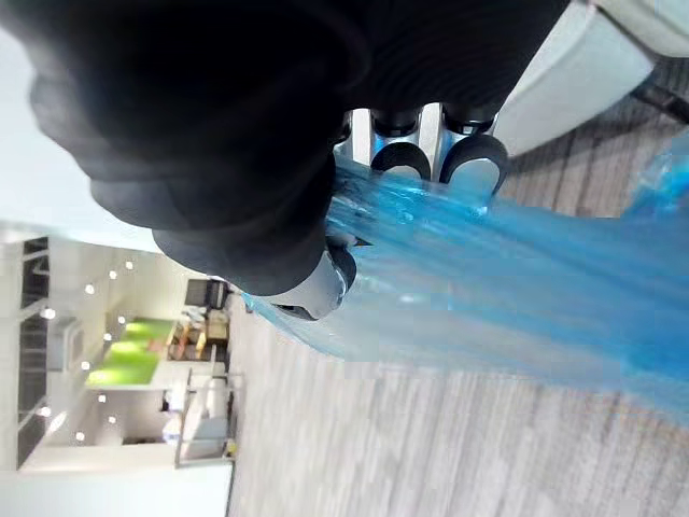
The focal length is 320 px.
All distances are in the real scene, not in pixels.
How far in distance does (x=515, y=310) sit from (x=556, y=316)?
21 mm

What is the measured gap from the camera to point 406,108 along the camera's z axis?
8.8cm

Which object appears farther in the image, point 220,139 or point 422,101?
point 422,101

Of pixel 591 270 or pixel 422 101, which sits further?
pixel 591 270

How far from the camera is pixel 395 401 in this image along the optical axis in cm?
114.1

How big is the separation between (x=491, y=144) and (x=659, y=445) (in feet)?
2.14

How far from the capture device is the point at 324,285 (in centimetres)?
11.7

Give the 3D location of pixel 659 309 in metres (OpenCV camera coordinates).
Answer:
(0.114, 0.014, 0.112)

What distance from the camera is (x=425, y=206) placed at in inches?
4.59

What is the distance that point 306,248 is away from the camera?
0.289 feet

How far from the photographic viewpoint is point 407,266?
0.14 meters

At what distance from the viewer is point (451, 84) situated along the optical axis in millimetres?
80

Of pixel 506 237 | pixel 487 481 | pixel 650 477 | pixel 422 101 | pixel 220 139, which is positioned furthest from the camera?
pixel 487 481

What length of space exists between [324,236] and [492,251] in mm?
73

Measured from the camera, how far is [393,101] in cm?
8.4

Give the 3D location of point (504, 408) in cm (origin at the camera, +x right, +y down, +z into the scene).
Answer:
(38.7, 31.6, 74.4)

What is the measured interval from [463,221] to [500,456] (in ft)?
2.71
